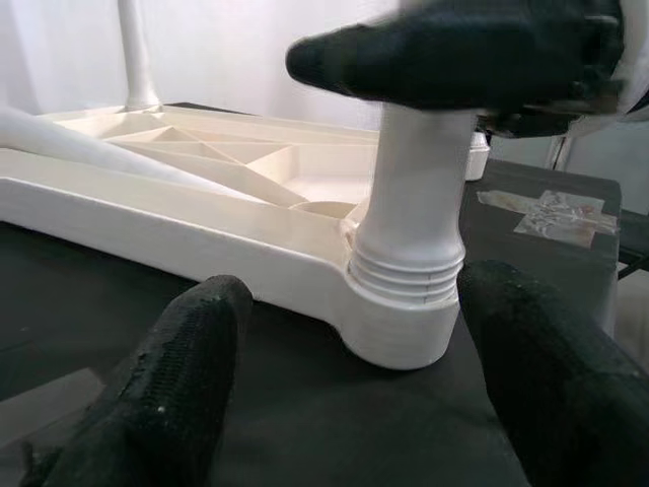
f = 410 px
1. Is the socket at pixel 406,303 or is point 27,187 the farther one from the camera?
point 27,187
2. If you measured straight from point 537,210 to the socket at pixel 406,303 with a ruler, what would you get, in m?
0.331
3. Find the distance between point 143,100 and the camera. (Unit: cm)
51.3
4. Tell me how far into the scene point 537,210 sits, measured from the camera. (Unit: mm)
436
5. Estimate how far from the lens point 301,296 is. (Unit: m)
0.210
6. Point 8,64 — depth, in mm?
660
